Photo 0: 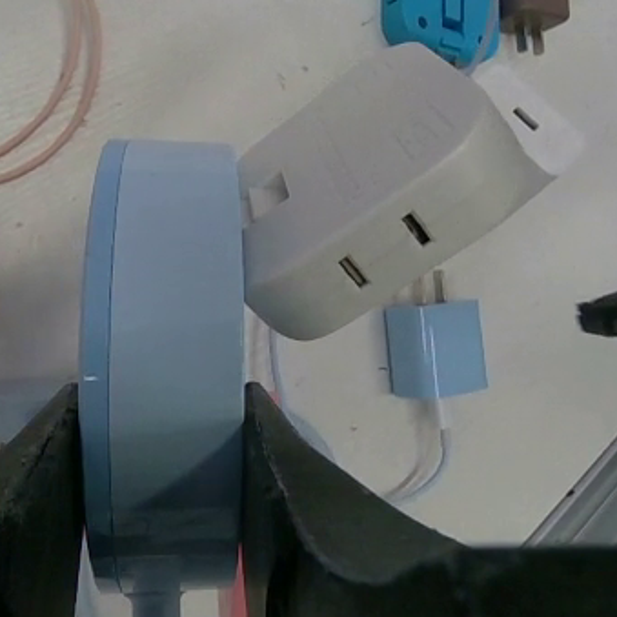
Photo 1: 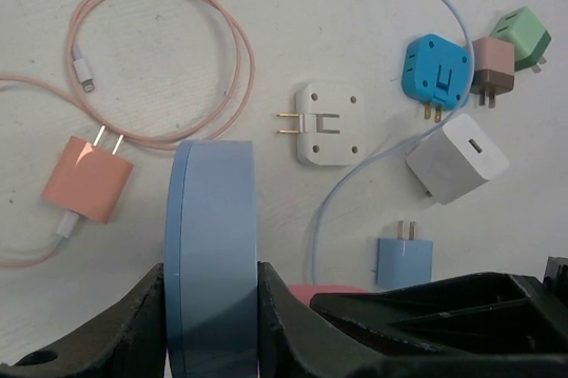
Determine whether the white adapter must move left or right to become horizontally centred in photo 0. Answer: Left.
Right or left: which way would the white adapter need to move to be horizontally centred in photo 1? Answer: Left.
